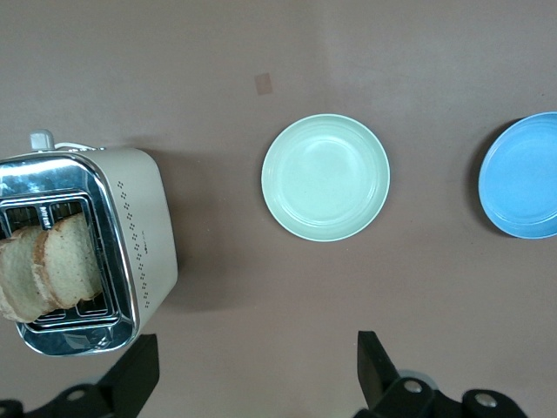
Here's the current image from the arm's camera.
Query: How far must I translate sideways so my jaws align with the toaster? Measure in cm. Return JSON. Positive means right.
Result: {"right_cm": -23.6}
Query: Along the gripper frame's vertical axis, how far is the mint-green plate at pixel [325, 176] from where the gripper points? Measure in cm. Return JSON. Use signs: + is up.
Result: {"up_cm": 8.7}
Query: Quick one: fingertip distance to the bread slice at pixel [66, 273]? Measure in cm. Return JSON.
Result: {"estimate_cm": 30.9}
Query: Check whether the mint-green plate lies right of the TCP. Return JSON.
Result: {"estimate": true}
